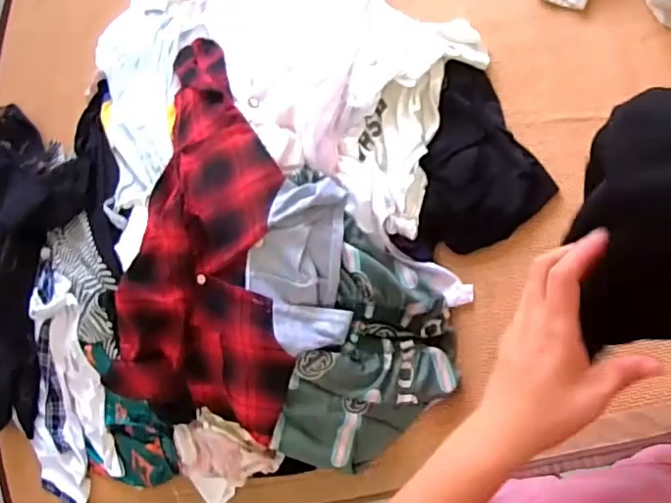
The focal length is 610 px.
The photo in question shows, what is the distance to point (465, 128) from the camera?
0.88 meters

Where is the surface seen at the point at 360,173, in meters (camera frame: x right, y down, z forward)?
(0.037, -0.117, 0.923)

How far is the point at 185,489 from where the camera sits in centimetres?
95.7

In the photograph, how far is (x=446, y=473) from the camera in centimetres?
36.2

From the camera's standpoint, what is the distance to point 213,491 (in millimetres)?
945

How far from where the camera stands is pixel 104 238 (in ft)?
3.27

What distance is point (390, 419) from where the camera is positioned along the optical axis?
0.86 metres

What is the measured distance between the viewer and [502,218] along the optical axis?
86.3 cm

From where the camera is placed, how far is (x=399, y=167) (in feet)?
2.98

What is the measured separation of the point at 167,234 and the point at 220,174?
11.7cm

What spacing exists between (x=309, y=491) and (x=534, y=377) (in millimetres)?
630

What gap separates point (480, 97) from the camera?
898mm

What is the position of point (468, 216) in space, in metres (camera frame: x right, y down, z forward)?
(0.189, -0.051, 0.849)

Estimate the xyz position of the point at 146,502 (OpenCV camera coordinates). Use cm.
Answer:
(-37.1, 42.0, 98.2)
